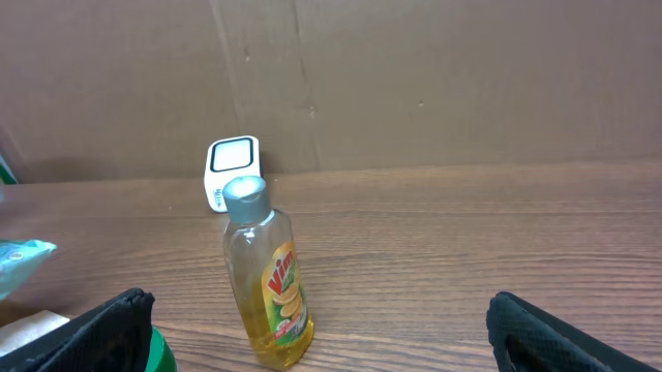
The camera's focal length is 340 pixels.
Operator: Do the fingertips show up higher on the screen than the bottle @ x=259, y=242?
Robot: No.
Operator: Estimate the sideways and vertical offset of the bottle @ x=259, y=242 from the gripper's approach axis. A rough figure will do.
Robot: It's 0.05 meters left and 0.07 meters down.
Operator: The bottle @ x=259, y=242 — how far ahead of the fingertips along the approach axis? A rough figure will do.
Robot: The bottle @ x=259, y=242 is 0.13 meters ahead.
